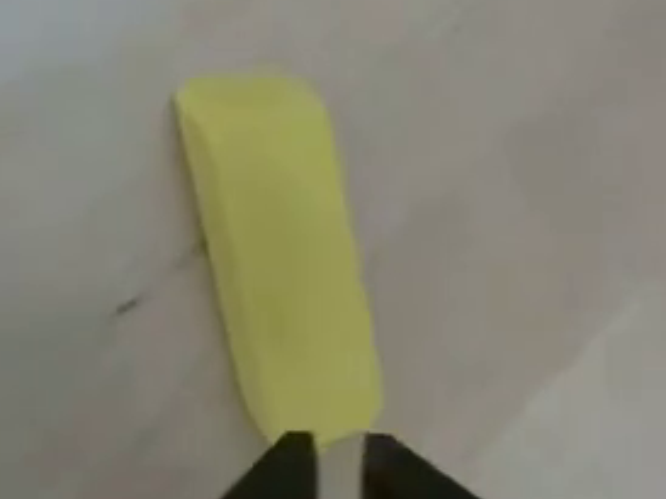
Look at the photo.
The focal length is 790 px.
Tell me how long the pale yellow block at [256, 127] is, end to end. (Unit: centimeters) No need to be exact. Just the number. Answer: 6
Tell me the distance from the viewpoint to the pale yellow block at [256, 127]. (Unit: centimeters) No need to be exact. Just the number. Answer: 12
